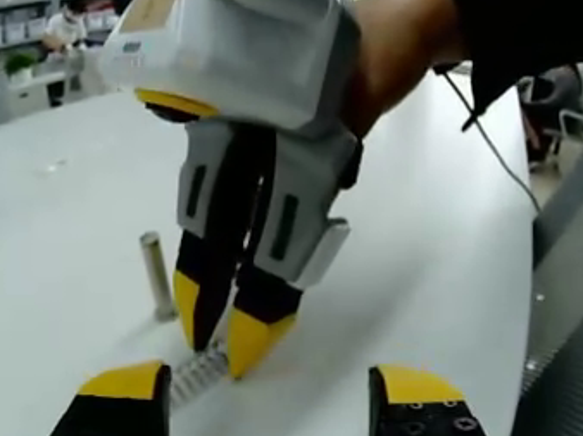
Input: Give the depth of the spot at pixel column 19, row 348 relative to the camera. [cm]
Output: 17.4
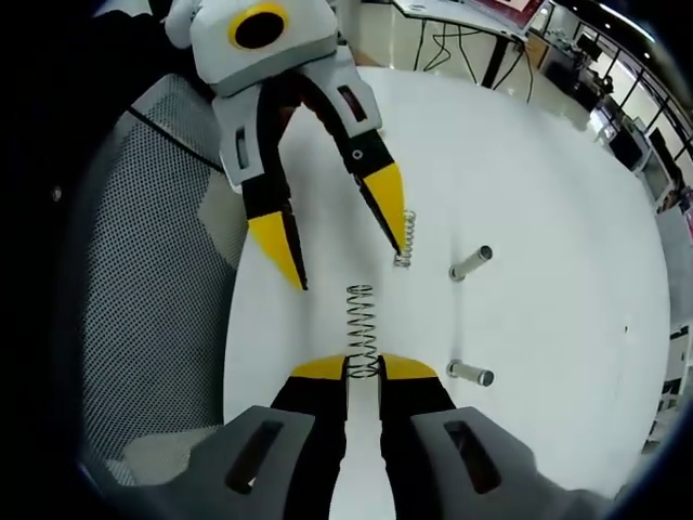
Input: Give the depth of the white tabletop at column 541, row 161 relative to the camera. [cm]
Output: 25.7
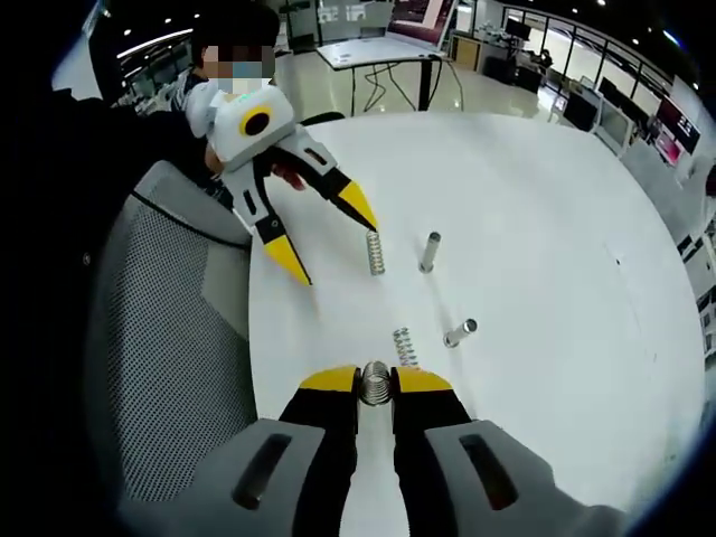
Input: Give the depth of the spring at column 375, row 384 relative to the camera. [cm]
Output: 11.2
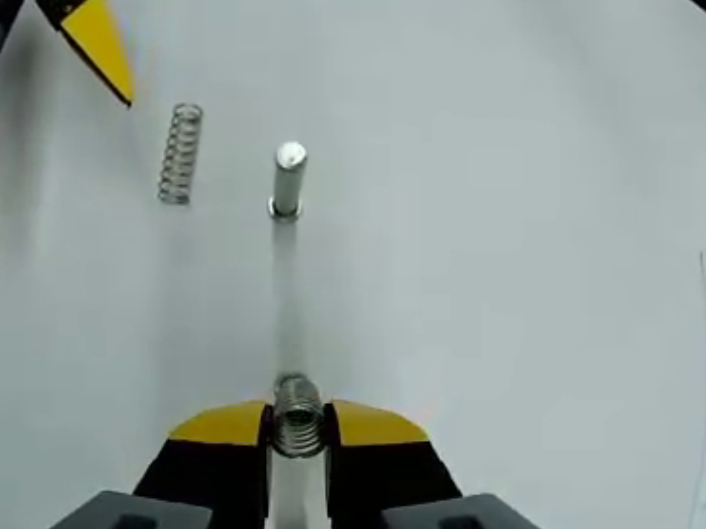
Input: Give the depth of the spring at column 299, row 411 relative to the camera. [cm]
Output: 12.3
